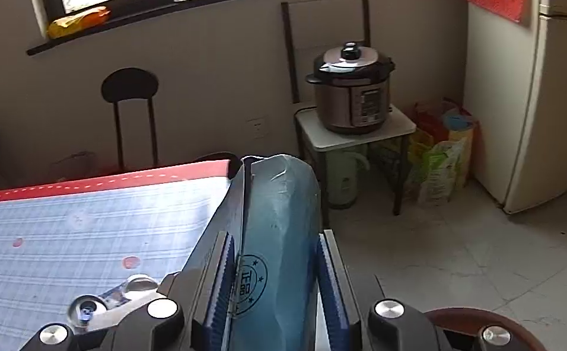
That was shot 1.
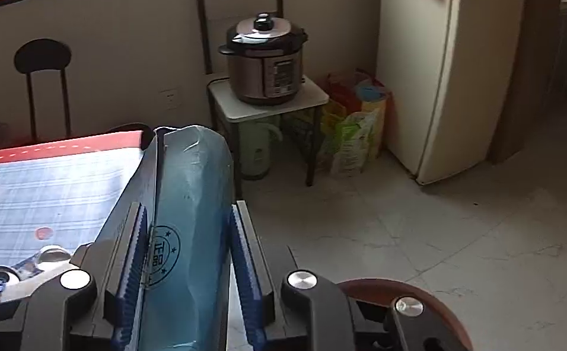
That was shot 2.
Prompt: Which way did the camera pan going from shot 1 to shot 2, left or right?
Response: Right.

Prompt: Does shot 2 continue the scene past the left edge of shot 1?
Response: No.

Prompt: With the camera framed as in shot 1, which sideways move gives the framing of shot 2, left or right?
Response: Right.

